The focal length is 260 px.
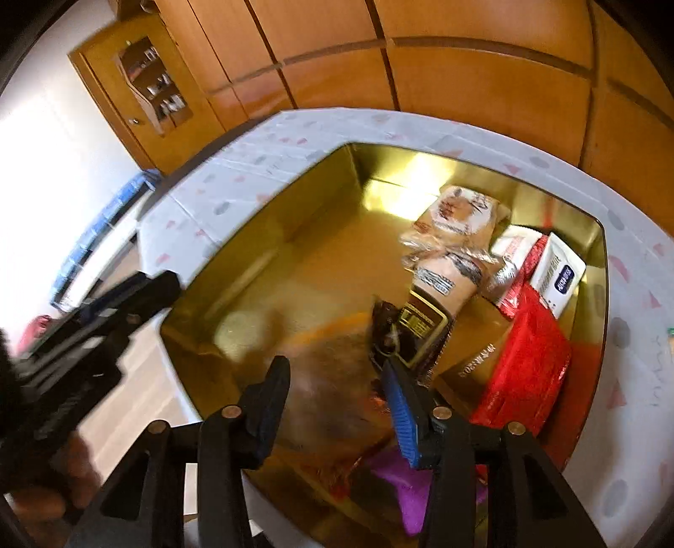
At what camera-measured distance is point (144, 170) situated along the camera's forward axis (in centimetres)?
171.5

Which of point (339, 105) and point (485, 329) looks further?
point (339, 105)

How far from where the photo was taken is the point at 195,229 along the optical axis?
370 mm

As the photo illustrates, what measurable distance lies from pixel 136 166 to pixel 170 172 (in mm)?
392

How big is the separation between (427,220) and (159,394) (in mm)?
1186

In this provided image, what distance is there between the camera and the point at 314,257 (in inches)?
9.54

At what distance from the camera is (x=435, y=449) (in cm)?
6.5

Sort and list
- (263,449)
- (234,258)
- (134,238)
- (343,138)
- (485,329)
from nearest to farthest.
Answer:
(263,449) → (485,329) → (234,258) → (343,138) → (134,238)

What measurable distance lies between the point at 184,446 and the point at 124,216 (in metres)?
2.418

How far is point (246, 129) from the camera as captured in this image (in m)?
0.659

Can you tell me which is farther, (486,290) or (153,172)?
(153,172)

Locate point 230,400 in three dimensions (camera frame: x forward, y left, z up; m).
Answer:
(0.185, 0.085, -0.085)

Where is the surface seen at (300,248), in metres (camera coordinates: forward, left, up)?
(0.254, 0.035, 0.046)

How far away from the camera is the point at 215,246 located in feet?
1.040

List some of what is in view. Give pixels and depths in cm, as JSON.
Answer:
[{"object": "red pack", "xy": [527, 371], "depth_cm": 11.4}, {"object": "brown sachet", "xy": [426, 312], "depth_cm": 14.5}, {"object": "gold tin", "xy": [295, 202], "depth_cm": 24.9}, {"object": "purple pack", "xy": [421, 498], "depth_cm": 9.4}, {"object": "blurred yellow-brown packet", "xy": [329, 380], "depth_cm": 14.6}]

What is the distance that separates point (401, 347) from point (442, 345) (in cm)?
2.6

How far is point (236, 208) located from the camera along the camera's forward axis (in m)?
0.356

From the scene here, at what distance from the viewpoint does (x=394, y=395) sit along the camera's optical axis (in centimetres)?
9.5
